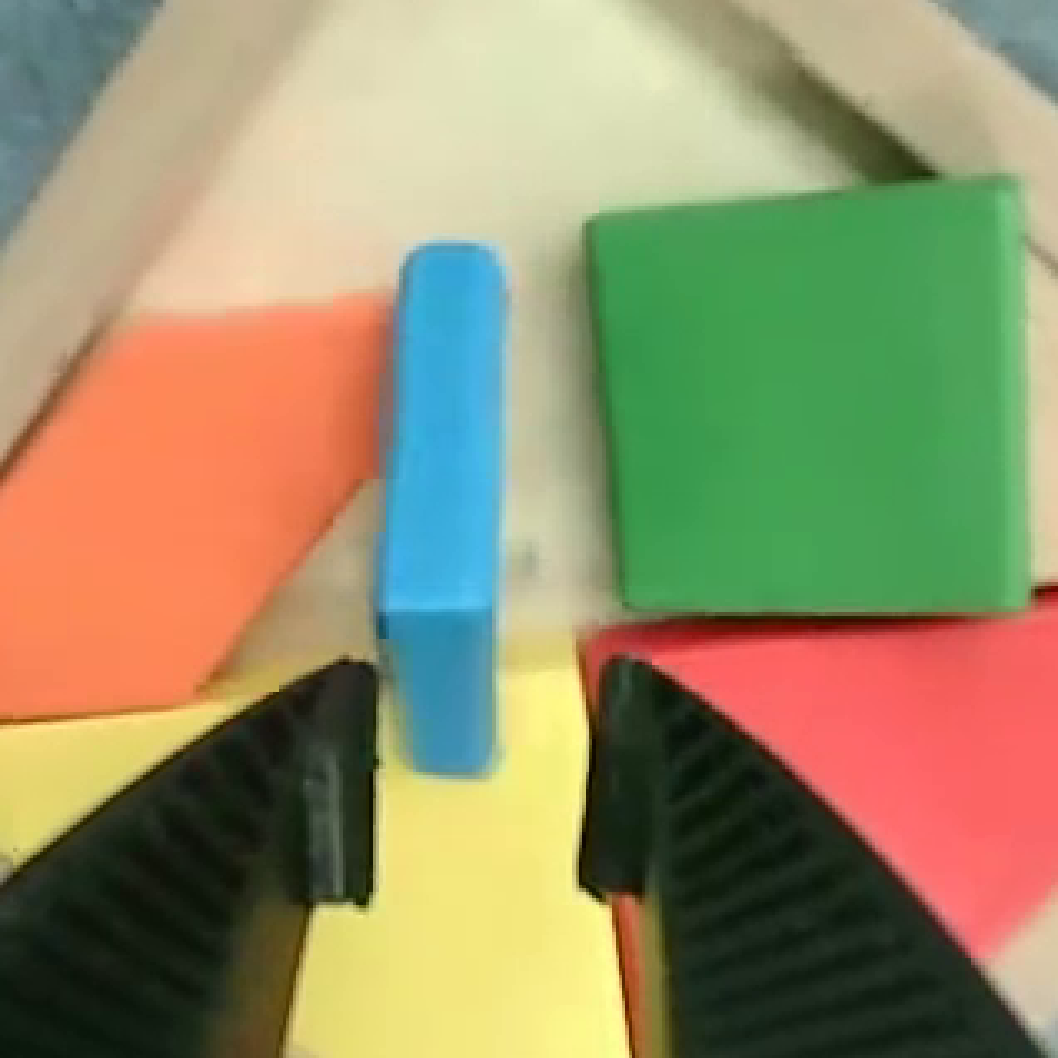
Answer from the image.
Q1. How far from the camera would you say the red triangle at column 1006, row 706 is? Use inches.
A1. 5.3

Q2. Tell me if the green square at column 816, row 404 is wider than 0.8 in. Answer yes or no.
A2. Yes.

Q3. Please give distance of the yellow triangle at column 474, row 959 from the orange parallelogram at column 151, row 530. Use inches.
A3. 2.0

